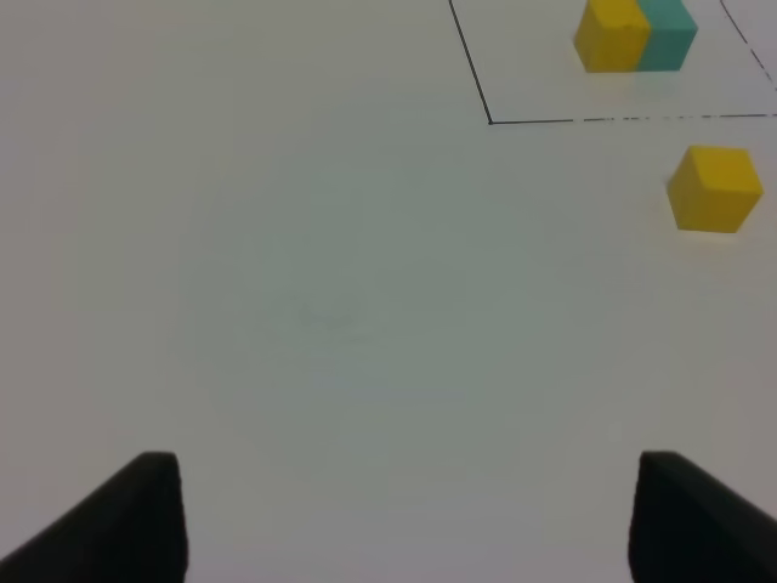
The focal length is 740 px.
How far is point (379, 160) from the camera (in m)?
0.513
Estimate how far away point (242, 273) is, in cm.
44.6
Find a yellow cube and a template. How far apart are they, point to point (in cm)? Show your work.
Yellow cube: pixel (714, 188), depth ≈ 46.7 cm
Template: pixel (534, 115), depth ≈ 55.5 cm
Gap across the image ≈ 11.6 cm
Depth gap = 55.5 - 46.7 = 8.8 cm
Distance = sqrt(gap across the image^2 + depth gap^2) = sqrt(11.6^2 + 8.8^2) = 14.6 cm
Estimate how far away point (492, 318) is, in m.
0.437
